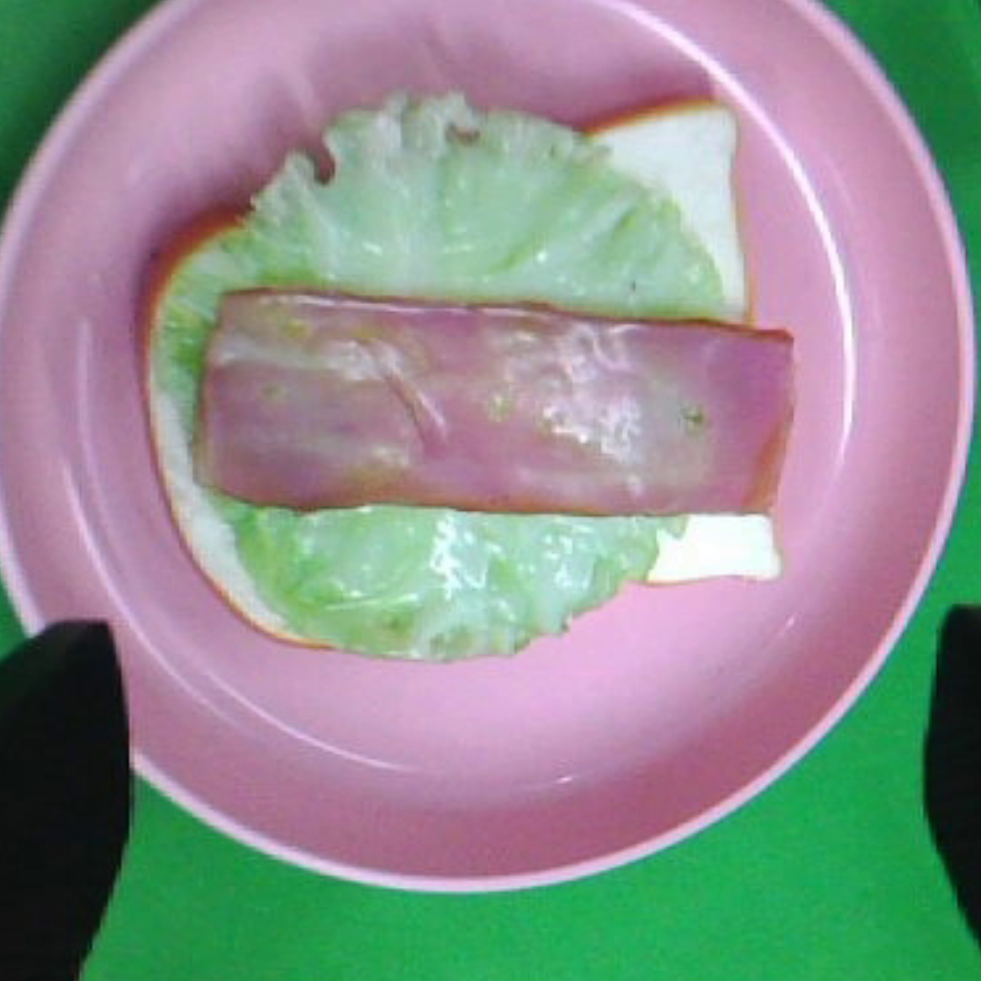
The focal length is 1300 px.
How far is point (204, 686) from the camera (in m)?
0.28
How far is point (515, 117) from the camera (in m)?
0.26
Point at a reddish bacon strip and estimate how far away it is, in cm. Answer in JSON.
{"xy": [338, 402], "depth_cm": 25.9}
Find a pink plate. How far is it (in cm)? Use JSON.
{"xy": [549, 763], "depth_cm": 30.5}
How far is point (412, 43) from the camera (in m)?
0.26
